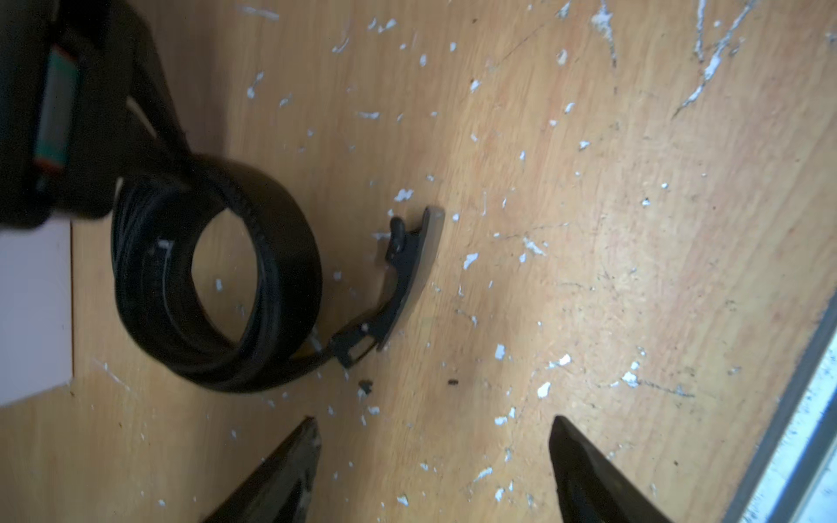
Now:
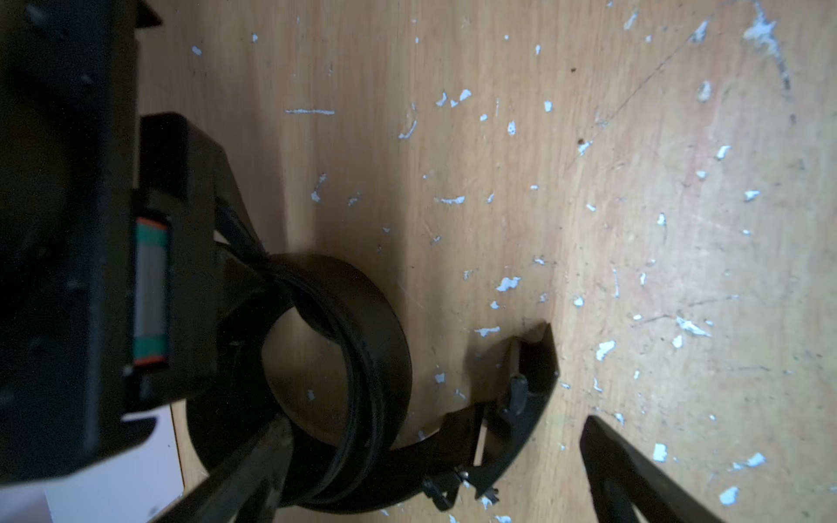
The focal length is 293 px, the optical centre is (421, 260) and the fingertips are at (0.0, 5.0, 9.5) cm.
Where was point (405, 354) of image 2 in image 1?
[311, 248]
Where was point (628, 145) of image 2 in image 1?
[506, 90]
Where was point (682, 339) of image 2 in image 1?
[526, 256]
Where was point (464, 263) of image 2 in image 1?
[370, 172]
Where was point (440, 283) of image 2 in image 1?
[349, 188]
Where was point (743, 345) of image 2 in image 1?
[566, 265]
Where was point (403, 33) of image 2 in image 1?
out of view
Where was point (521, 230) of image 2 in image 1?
[420, 149]
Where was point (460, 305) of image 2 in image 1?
[362, 210]
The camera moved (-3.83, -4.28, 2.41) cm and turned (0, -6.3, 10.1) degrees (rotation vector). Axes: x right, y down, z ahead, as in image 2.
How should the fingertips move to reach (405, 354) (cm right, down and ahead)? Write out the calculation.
Match in image 1: (311, 248)
Lens distortion: small
Corrected for the turn = (311, 248) rotated by (0, 6.3, -10.1) degrees = (346, 264)
Disparity in y = 264 - 354 = -90 px
Pixels from centre = 264 - 260 = 4 px
Depth = (focal length * move down - pixels from centre * move ahead) / disparity = (293 * (-4.28) - 4 * 2.41) / (-90) = (-1254.04 - 9.64) / (-90) = -1263.68 / (-90) = 14.0 cm
Right of the camera ~ -0.8 cm
Down from the camera ~ 4.2 cm
From the fingertips = (right, down, depth) - fingertips = (-0.8, 4.2, 14.0) - (0.0, 5.0, 9.5) = (-0.8, -0.8, 4.5) cm
Between the fingers? no
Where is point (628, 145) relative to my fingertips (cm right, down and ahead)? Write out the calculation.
Match in image 1: (506, 90)
Lens distortion: small
Corrected for the turn = (506, 90) rotated by (0, 6.3, -10.1) degrees = (509, 69)
Disparity in x = 509 - 628 = -119 px
Pixels from centre = 509 - 421 = 88 px
Depth = (focal length * move right - pixels from centre * move ahead) / disparity = (293 * (-3.83) - 88 * 2.41) / (-119) = (-1122.19 - 212.08) / (-119) = -1334.27 / (-119) = 11.2 cm
Right of the camera ~ 7.9 cm
Down from the camera ~ -4.1 cm
From the fingertips = (right, down, depth) - fingertips = (7.9, -4.1, 11.2) - (0.0, 5.0, 9.5) = (7.9, -9.1, 1.7) cm
Between the fingers? no
